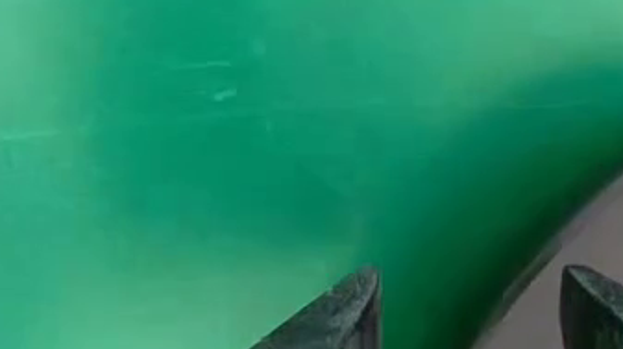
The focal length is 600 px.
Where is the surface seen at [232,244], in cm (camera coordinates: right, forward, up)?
(-1.3, 10.6, -1.2)

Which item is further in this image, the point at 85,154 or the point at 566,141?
the point at 566,141

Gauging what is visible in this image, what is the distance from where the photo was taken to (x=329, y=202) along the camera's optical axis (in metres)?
0.109

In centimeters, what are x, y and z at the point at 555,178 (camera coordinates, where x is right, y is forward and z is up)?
(5.2, 12.1, -0.1)

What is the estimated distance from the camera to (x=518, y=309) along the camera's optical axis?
129 mm

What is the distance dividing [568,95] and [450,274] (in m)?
0.044

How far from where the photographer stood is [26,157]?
9.6 centimetres

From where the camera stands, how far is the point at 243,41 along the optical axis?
0.098 meters

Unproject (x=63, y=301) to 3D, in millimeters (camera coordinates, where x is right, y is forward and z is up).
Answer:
(-38, 102, -20)

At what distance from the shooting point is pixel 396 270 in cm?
11.6

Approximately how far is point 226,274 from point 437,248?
0.135 ft

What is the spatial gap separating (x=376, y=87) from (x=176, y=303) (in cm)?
5.0

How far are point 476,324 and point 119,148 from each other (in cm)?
8.1

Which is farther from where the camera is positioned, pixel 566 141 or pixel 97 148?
pixel 566 141

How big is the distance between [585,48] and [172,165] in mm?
80

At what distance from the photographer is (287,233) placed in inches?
4.27

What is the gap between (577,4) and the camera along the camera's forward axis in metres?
0.109

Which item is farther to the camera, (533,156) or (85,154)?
(533,156)

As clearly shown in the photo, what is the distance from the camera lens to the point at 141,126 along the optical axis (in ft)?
0.322

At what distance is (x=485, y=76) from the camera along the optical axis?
10.9 cm

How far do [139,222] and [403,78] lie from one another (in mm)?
50
